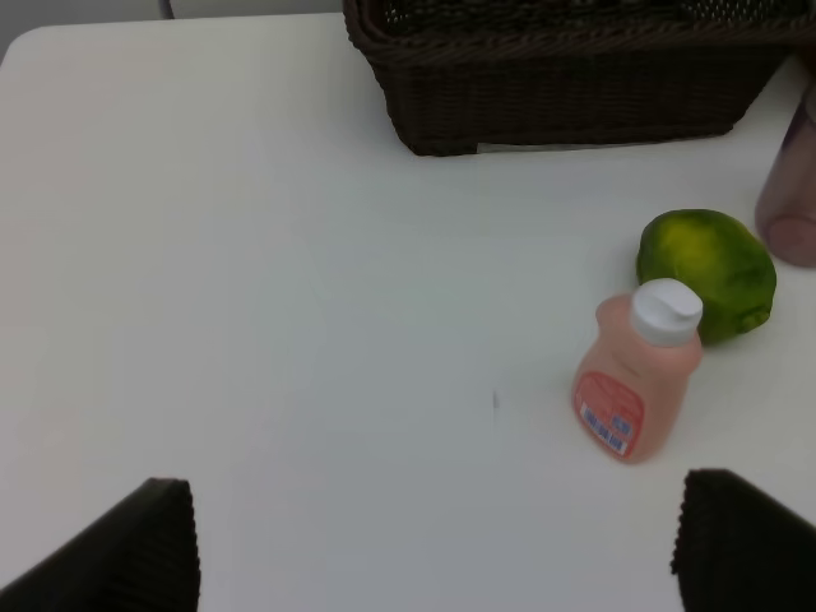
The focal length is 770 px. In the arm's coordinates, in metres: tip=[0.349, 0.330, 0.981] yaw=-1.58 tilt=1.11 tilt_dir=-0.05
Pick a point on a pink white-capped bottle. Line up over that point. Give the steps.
Pink white-capped bottle: at (636, 384)
Where the gripper would land: below the picture
Error right in the picture: about 0.109 m
Error up in the picture: about 0.141 m
Picture right, in the arm's axes = (cos(yaw), sin(yaw)) = (cos(-1.58), sin(-1.58)) = (-0.009, -1.000)
Picture up, in the arm's axes = (-sin(yaw), cos(yaw)) = (1.000, -0.009)
Move = error right * picture right + error up * picture up = 0.109 * (-0.009, -1.000) + 0.141 * (1.000, -0.009) = (0.140, -0.110) m
Target = tip + move = (0.349, 0.330) + (0.140, -0.110) = (0.489, 0.220) m
Length of the move = sqrt(0.140^2 + (-0.110)^2) = 0.178 m
Lined up before the move (within 0.02 m)? 0.178 >= 0.02, so no
